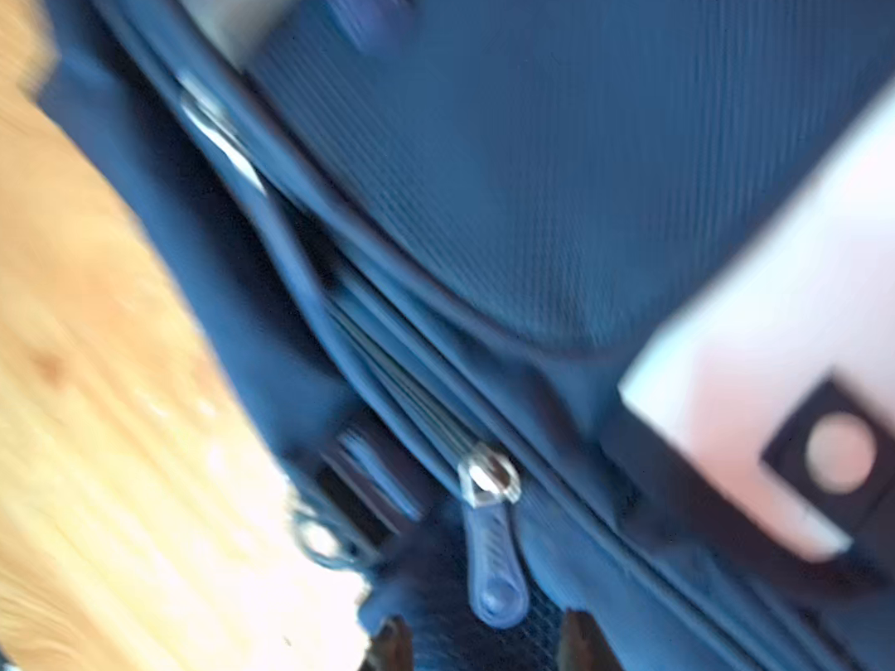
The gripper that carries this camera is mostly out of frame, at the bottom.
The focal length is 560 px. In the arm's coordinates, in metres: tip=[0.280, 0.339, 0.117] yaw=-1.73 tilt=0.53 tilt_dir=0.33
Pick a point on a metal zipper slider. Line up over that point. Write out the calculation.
Metal zipper slider: at (486, 473)
Going straight down, the gripper lands at: (531, 541)
Offset right in the image: about -0.010 m
Offset up in the image: about 0.016 m
Image right, in the arm's axes = (cos(yaw), sin(yaw)) = (cos(-1.73), sin(-1.73)) = (-0.159, -0.987)
Image up, in the arm's axes = (-sin(yaw), cos(yaw)) = (0.987, -0.159)
Move = offset right * image right + offset up * image up = -0.010 * (-0.159, -0.987) + 0.016 * (0.987, -0.159) = (0.017, 0.007) m
Target = tip + move = (0.280, 0.339) + (0.017, 0.007) = (0.297, 0.346) m
Distance to move = sqrt(0.017^2 + 0.007^2) = 0.018 m
Lined up before moving (within 0.02 m)? 0.018 < 0.02, so yes
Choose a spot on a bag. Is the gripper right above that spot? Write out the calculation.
Bag: at (718, 207)
Going straight down, the gripper lands at: (531, 541)
Offset right in the image: about 0.044 m
Offset up in the image: about 0.074 m
Image right, in the arm's axes = (cos(yaw), sin(yaw)) = (cos(-1.73), sin(-1.73)) = (-0.159, -0.987)
Image up, in the arm's axes = (-sin(yaw), cos(yaw)) = (0.987, -0.159)
Move = offset right * image right + offset up * image up = 0.044 * (-0.159, -0.987) + 0.074 * (0.987, -0.159) = (0.066, -0.055) m
Target = tip + move = (0.280, 0.339) + (0.066, -0.055) = (0.346, 0.284) m
Distance to move = sqrt(0.066^2 + (-0.055)^2) = 0.086 m
Lined up (within 0.02 m)? 0.086 >= 0.02, so no
